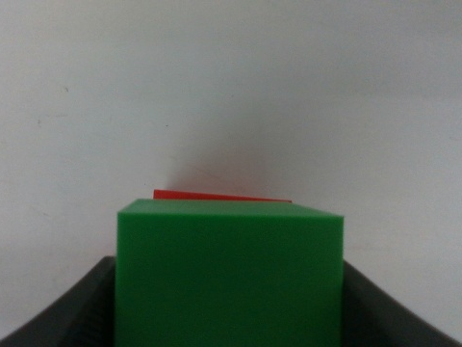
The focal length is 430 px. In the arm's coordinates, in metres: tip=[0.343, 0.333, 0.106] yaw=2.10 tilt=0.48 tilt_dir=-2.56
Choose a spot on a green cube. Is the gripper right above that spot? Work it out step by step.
Green cube: at (229, 273)
Spot straight below the gripper: (219, 288)
Gap right in the image ≈ 0.002 m
Gap up in the image ≈ 0.006 m
Image right, in the arm's axes = (cos(yaw), sin(yaw)) = (cos(2.10), sin(2.10)) = (-0.505, 0.863)
Image up, in the arm's axes = (-sin(yaw), cos(yaw)) = (-0.863, -0.505)
Move = gap right * image right + gap up * image up = 0.002 * (-0.505, 0.863) + 0.006 * (-0.863, -0.505) = (-0.006, -0.001) m
New position = tip + move = (0.343, 0.333) + (-0.006, -0.001) = (0.337, 0.332) m
Length of the move = sqrt((-0.006)^2 + (-0.001)^2) = 0.006 m
Lined up (within 0.02 m)? 0.006 < 0.02, so yes
